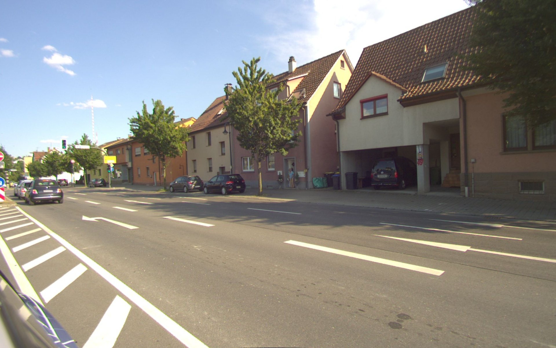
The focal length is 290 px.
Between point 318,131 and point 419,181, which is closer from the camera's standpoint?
point 419,181

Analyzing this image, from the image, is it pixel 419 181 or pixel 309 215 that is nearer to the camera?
pixel 309 215

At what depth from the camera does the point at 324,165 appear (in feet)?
70.4

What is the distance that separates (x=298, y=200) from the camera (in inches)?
614

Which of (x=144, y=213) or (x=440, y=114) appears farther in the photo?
(x=440, y=114)

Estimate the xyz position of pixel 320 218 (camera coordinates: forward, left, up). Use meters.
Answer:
(9.34, -1.52, -1.44)

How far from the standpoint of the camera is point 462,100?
43.2 feet

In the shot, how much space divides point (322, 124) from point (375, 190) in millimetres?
6602

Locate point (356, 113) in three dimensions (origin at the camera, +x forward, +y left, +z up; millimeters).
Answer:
(17204, -4959, 3420)

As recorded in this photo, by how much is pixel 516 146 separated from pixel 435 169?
5.63 metres

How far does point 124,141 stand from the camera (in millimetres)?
52052

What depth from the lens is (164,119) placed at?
30.1m

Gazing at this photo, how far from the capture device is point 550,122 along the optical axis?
911 centimetres

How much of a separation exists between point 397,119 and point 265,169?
443 inches

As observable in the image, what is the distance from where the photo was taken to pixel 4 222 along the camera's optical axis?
10.4 metres

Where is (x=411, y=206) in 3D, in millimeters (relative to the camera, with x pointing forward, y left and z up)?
(11640, -5553, -1323)

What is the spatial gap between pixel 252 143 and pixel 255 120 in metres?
2.42

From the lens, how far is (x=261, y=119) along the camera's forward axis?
59.2 ft

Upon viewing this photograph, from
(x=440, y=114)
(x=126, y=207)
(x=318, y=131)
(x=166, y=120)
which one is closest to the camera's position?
(x=440, y=114)

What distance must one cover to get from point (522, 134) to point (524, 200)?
2.67 metres

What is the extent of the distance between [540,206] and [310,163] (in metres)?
12.3

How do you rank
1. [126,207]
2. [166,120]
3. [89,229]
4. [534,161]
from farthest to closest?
1. [166,120]
2. [126,207]
3. [534,161]
4. [89,229]

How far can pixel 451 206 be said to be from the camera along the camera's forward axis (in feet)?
36.6
